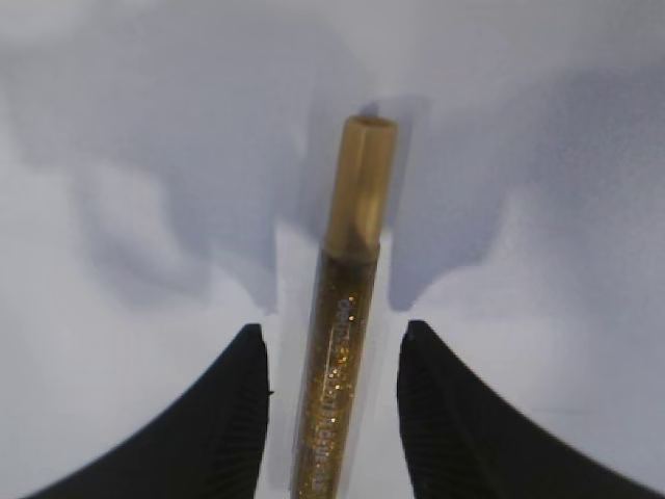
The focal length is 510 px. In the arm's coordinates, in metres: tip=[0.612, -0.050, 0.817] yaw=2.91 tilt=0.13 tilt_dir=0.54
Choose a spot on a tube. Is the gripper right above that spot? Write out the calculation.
Tube: at (343, 313)
Going straight down, the gripper lands at: (331, 321)
Offset right in the picture ≈ 0.002 m
Offset up in the picture ≈ 0.003 m
Picture right, in the arm's axes = (cos(yaw), sin(yaw)) = (cos(2.91), sin(2.91)) = (-0.973, 0.230)
Picture up, in the arm's axes = (-sin(yaw), cos(yaw)) = (-0.230, -0.973)
Move = offset right · picture right + offset up · picture up = 0.002 · (-0.973, 0.230) + 0.003 · (-0.230, -0.973) = (-0.003, -0.002) m
Goal = tip + move = (0.612, -0.050) + (-0.003, -0.002) = (0.609, -0.052) m
Length of the move = √((-0.003)² + (-0.002)²) = 0.004 m
Lined up (within 0.02 m)? 0.004 < 0.02, so yes
